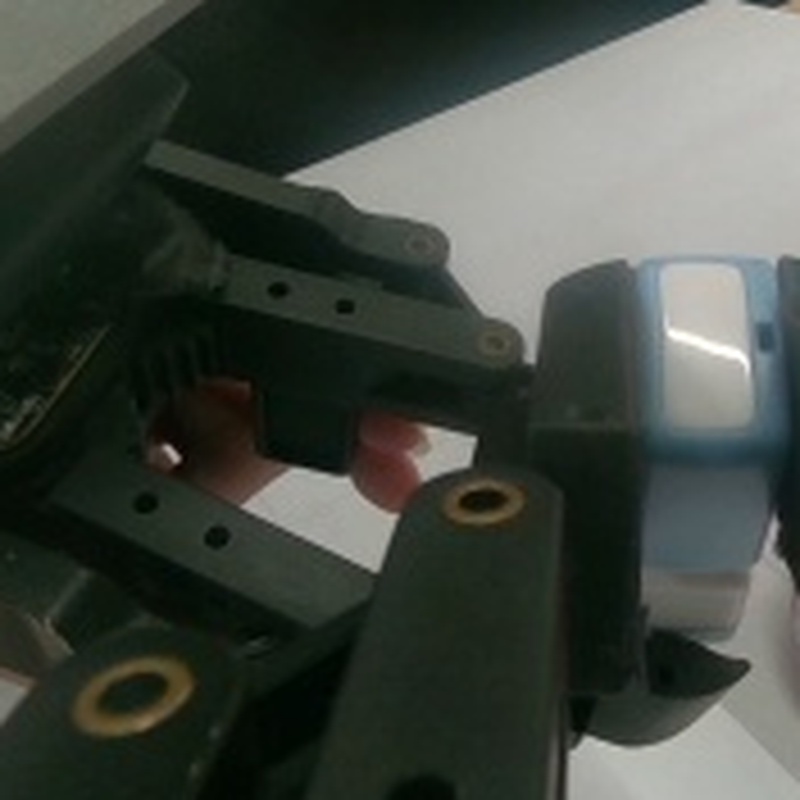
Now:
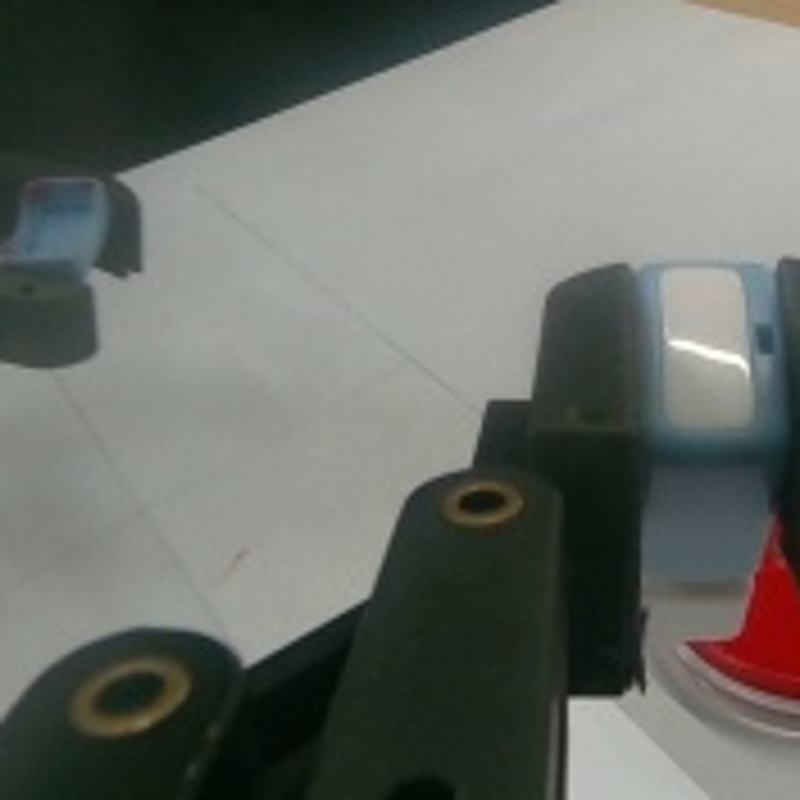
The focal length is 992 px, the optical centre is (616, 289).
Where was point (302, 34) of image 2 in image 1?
[410, 50]
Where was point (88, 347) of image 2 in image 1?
hidden
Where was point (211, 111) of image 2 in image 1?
[322, 126]
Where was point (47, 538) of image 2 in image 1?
hidden
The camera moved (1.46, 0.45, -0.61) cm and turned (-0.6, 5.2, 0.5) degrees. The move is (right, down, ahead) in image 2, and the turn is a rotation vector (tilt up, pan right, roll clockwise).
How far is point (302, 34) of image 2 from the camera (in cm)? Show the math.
Same point in image 1: (410, 50)
Lens distortion: small
Corrected for the turn = (410, 50) rotated by (0.6, -5.2, -0.5) degrees = (311, 35)
Disparity in x = 311 - 302 = 9 px, too small to triangulate
Estimated depth ~ 121.2 cm
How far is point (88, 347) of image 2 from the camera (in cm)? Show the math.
Same point in image 1: hidden, so can't triangulate
Estimated depth ~ 21.4 cm
